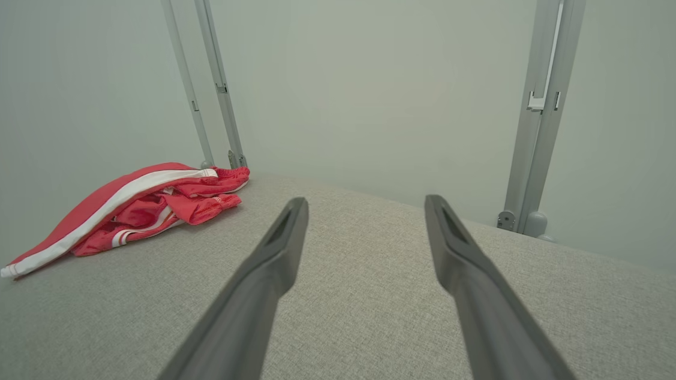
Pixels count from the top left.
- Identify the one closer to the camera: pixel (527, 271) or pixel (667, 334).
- Pixel (667, 334).
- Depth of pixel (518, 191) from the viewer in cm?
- About 62.8 centimeters.
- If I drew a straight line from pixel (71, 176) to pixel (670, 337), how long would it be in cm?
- About 119.0 centimeters.
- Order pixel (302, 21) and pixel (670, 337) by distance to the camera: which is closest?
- Pixel (670, 337).
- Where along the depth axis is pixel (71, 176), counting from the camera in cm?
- About 82.8 centimeters.
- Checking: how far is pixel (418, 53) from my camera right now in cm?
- About 63.9 centimeters.
